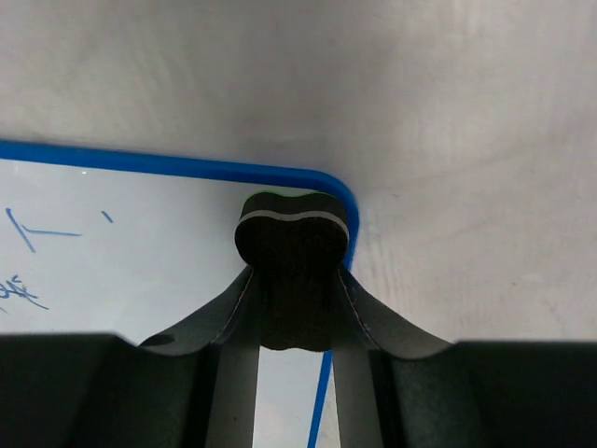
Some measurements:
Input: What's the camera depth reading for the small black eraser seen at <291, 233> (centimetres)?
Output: 13.0
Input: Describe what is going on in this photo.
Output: A dark gripper is holding a dark object that looks like an eraser over the corner of a blue-edged whiteboard. Some blue pen marks are visible on the left part of the board. The board lies on a plain greyish surface.
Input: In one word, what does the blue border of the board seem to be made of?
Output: Plastic
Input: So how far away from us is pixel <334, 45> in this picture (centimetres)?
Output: 10.8
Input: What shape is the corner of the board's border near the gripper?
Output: Rounded
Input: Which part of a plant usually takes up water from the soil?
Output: The roots
